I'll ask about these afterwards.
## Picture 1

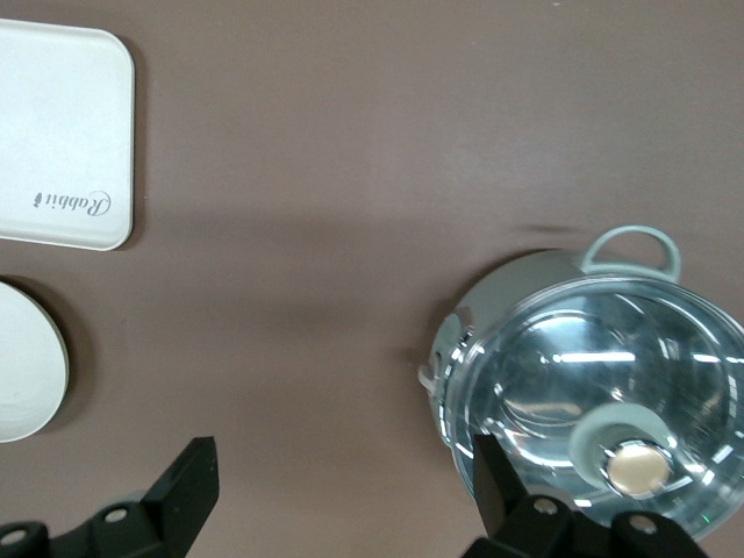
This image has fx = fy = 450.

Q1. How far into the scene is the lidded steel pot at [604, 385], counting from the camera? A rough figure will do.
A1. It's 41 centimeters away.

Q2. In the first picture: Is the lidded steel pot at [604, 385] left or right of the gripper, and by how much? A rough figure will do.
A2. Looks like 23 centimeters to the right.

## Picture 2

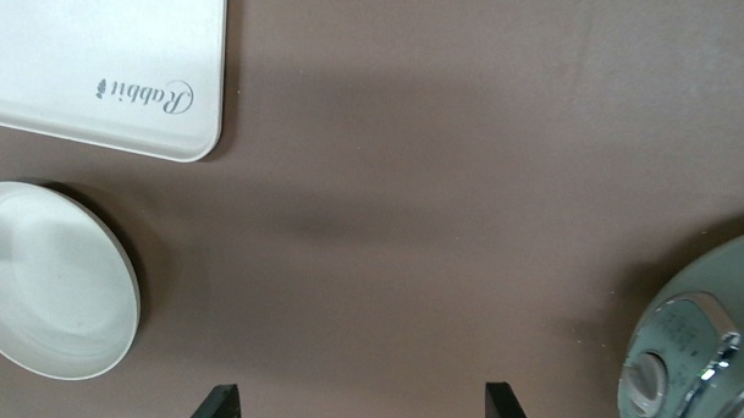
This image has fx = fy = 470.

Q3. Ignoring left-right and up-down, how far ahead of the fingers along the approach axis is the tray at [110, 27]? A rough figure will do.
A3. 23 centimeters in the pointing direction.

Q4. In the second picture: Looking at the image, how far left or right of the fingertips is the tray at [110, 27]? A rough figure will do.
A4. Close to 21 centimeters to the left.

